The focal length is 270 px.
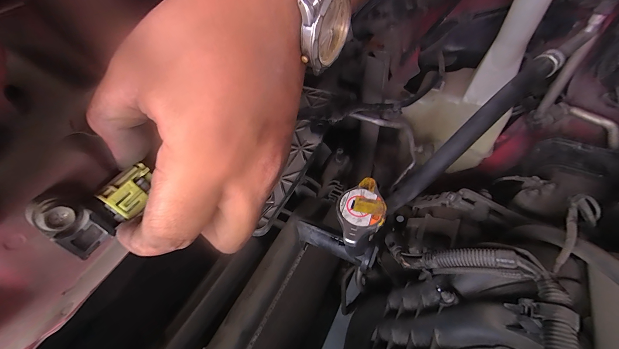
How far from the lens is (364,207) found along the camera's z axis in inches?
9.10

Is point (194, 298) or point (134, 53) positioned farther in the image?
point (194, 298)

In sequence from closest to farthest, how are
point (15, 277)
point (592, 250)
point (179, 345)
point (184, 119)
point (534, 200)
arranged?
point (184, 119) → point (15, 277) → point (592, 250) → point (179, 345) → point (534, 200)

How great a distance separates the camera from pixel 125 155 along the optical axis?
13.2cm

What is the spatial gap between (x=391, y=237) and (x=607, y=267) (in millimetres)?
221

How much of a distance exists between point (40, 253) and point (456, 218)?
1.412 ft

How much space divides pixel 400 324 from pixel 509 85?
295 millimetres

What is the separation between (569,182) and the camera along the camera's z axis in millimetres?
395

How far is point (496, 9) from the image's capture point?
0.42 meters

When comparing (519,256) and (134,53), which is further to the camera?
(519,256)

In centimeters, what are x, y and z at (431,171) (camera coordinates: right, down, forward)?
(13.8, -0.3, 30.3)

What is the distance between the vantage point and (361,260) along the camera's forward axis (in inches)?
11.24

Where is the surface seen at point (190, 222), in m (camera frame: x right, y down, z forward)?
(-0.047, 0.019, 0.106)

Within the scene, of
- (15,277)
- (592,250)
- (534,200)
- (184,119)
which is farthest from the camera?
(534,200)

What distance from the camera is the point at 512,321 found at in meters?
0.25

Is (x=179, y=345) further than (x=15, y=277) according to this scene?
Yes

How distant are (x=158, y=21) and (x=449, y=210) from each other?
424 mm

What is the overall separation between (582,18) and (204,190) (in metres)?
0.81

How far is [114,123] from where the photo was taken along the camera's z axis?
0.12 meters

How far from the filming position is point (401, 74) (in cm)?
43.5

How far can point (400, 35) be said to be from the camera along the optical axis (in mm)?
408

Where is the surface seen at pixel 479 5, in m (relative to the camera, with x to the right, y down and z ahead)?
(0.278, -0.275, 0.437)

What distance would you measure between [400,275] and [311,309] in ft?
1.12
